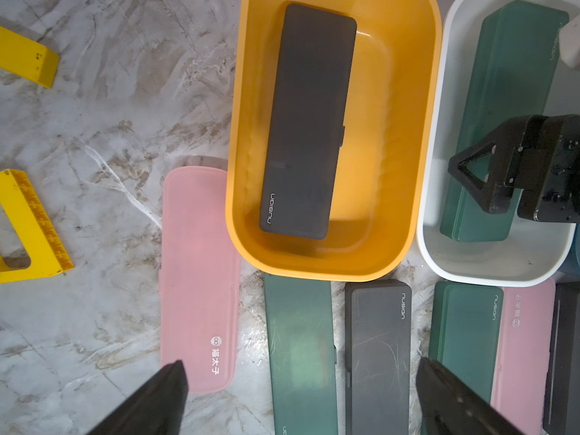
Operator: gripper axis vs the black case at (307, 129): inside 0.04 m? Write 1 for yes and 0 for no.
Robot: 0
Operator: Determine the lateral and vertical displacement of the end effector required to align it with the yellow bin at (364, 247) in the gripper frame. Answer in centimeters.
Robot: Move 7 cm right and 5 cm down.
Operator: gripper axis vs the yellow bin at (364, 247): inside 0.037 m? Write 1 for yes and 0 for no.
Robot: 0
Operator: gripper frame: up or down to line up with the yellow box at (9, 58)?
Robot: It's up.
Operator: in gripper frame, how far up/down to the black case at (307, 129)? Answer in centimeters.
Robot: Shift 6 cm up.
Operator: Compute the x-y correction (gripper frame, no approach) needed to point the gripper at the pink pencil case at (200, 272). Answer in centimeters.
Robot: It's 10 cm left and 6 cm down.
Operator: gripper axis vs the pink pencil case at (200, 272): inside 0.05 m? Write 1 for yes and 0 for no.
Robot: 0
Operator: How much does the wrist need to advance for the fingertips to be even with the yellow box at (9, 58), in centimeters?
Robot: Approximately 19 cm.
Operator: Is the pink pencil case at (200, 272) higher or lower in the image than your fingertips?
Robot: The pink pencil case at (200, 272) is higher in the image.
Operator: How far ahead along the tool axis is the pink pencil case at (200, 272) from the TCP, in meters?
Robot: Around 0.15 m to go.
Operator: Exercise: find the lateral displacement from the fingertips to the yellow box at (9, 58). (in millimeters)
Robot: About 250 mm left.
